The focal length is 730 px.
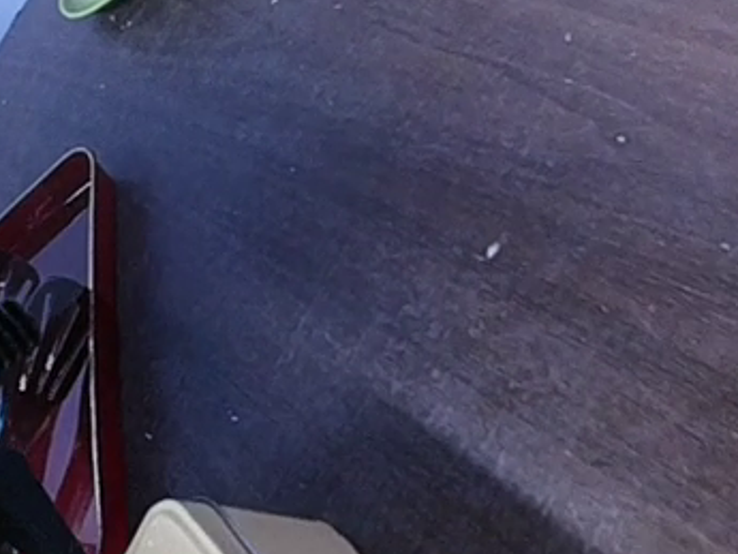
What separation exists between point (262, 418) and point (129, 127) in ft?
0.690

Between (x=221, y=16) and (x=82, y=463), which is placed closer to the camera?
(x=82, y=463)

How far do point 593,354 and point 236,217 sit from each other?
0.544ft

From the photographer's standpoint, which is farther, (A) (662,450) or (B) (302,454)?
(B) (302,454)

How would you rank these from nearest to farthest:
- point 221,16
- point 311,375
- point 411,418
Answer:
1. point 411,418
2. point 311,375
3. point 221,16

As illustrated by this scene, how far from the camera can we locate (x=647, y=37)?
0.220 meters

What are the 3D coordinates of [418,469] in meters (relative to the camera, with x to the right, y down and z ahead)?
(0.015, 0.058, 0.213)

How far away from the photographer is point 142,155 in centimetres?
36.6

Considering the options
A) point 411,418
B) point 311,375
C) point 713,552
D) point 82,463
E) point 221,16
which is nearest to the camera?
point 713,552

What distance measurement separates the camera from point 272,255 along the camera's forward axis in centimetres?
28.0

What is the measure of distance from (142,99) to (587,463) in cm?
31.4

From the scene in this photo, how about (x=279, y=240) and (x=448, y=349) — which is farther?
(x=279, y=240)

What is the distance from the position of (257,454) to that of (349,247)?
81 mm

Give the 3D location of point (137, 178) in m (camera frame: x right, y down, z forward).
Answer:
(-0.118, -0.051, 0.358)

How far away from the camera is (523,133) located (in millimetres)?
235

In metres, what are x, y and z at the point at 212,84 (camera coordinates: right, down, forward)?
(-0.078, -0.097, 0.351)

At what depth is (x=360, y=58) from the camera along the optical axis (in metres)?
0.294

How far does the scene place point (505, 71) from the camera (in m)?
0.248

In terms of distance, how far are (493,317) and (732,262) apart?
7.3cm

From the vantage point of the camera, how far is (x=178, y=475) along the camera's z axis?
0.268m

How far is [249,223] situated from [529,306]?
13.2 centimetres

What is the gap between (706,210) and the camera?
0.620 ft

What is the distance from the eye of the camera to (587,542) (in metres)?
0.176
